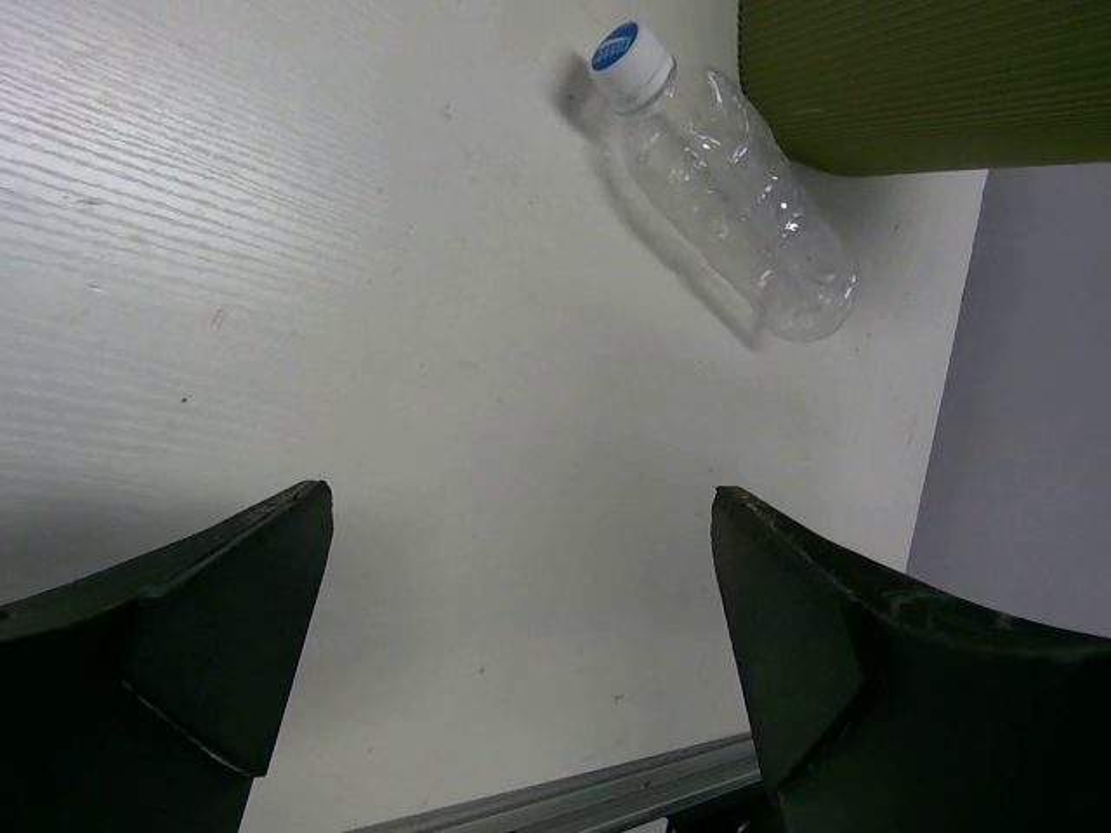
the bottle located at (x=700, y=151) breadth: 62 millimeters.
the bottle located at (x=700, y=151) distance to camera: 320 millimeters.
